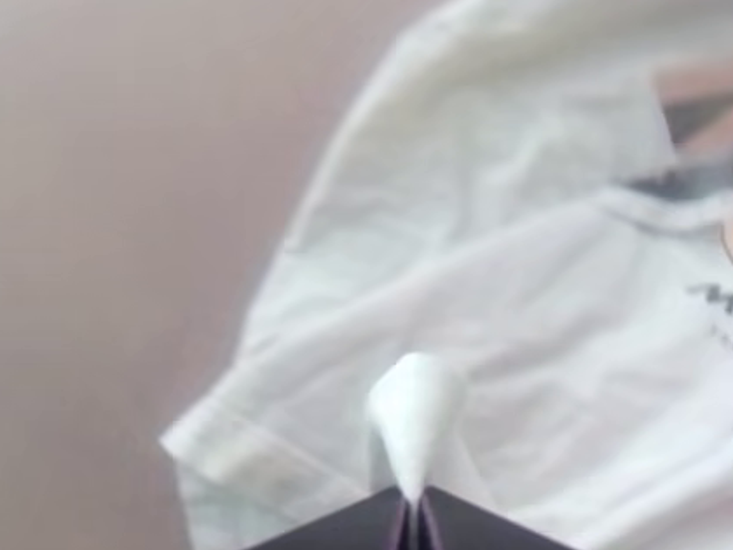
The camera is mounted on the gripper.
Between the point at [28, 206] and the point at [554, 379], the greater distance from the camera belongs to the point at [28, 206].
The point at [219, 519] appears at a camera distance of 263 mm.
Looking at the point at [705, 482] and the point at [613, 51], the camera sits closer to the point at [705, 482].
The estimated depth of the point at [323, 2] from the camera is 266 mm.
